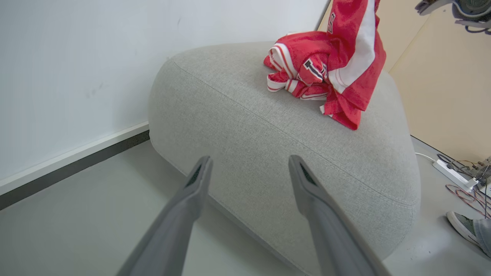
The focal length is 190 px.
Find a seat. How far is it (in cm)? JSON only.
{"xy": [268, 127], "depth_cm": 29.9}
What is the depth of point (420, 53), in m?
1.018
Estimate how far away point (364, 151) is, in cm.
28.7
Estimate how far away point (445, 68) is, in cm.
99.6
